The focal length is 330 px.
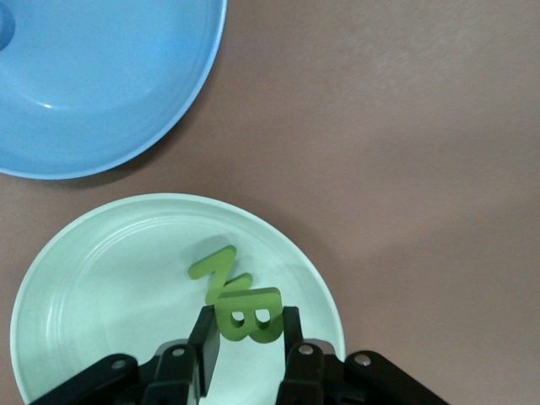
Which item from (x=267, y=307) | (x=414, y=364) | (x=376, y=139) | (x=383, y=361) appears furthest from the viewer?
(x=414, y=364)

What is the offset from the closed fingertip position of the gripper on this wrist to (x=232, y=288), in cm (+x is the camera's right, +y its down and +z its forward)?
(-1.4, -0.6, 4.1)

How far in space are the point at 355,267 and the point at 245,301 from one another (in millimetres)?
92

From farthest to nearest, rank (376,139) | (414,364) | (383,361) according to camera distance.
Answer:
(414,364) > (376,139) > (383,361)

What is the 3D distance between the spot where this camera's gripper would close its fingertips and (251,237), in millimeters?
54

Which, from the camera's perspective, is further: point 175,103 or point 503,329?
point 503,329

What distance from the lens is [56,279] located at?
7.95 inches

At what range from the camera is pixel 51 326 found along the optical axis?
0.208m

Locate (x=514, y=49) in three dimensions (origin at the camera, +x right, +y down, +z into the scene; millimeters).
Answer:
(144, -92, 193)

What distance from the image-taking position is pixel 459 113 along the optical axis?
0.199 metres

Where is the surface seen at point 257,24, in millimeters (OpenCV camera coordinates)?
(-8, -108, 195)

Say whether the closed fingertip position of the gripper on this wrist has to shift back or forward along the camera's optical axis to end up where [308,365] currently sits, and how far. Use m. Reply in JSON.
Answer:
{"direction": "back", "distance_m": 0.058}

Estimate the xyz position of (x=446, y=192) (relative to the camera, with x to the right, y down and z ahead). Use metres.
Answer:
(0.111, -0.007, 0.206)

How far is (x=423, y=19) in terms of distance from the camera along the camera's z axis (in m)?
0.192

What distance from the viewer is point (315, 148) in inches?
8.05

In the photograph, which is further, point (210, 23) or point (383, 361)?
point (210, 23)

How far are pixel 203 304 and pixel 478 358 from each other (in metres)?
0.192

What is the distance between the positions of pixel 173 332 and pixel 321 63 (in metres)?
0.199

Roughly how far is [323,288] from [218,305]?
0.066 meters

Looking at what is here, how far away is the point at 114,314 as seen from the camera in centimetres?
22.0

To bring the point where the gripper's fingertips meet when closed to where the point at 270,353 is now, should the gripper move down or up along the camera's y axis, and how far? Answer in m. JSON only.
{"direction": "down", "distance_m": 0.040}

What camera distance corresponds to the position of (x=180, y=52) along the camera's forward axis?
0.627 feet

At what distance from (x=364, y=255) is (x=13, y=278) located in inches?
9.41

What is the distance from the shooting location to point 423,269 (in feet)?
0.702

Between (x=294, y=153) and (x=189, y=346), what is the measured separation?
128 mm

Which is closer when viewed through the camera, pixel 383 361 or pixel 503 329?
pixel 383 361

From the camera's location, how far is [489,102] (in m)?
0.198
